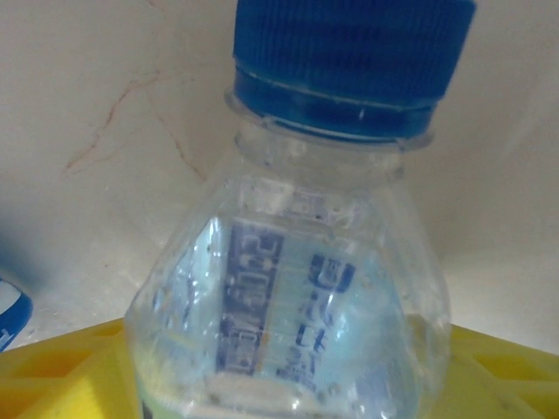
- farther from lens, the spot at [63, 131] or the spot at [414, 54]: the spot at [63, 131]
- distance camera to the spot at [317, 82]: 7 cm
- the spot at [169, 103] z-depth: 9 cm
